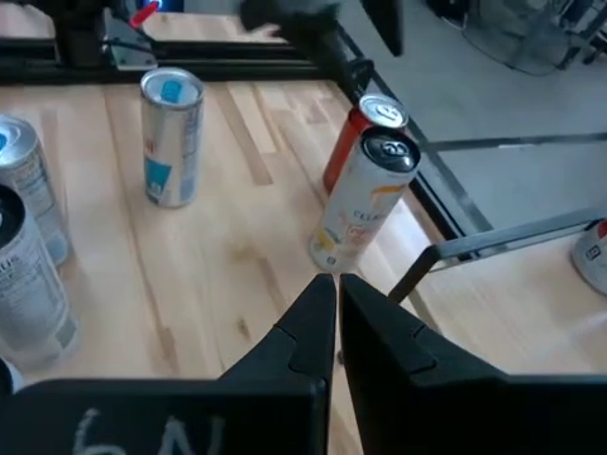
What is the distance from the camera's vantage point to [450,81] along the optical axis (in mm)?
2568

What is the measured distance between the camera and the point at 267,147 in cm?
53.0

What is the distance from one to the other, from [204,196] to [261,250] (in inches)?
3.60

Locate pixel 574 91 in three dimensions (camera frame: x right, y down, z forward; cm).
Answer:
(195.4, -97.9, 291.8)

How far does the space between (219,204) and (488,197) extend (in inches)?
71.18

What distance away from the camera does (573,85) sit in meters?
2.985

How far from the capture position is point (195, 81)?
358mm

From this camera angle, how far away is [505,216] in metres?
1.913

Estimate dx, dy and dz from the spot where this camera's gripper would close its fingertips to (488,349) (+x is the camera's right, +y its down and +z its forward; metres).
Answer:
(0.103, 0.058, 0.144)

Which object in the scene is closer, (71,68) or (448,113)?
(71,68)

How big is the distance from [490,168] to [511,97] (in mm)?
845

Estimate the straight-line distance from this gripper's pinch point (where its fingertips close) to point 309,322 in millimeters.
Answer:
34

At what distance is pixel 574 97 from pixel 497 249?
10.655 ft

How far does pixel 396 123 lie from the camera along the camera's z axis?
42.1 cm

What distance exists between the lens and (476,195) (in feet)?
6.416

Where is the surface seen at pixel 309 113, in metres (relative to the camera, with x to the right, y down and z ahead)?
(0.008, -0.167, 0.599)

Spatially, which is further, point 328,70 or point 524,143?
point 524,143

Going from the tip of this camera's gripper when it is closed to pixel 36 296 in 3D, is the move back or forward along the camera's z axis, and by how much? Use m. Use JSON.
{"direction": "forward", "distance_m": 0.137}

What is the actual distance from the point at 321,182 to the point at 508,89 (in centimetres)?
270.5

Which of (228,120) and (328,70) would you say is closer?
(328,70)

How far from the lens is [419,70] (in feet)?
8.355

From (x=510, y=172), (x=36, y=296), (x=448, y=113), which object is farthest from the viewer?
(x=448, y=113)

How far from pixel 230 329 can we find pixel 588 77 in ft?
12.429

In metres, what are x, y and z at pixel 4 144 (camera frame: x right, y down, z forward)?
(-0.198, -0.055, 0.270)

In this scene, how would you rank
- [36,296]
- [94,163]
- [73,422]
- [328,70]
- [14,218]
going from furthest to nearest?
1. [94,163]
2. [328,70]
3. [36,296]
4. [14,218]
5. [73,422]

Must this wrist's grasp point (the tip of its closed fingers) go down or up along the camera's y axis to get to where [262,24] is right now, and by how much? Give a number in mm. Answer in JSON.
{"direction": "up", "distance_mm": 159}

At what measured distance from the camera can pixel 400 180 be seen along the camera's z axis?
0.330 metres
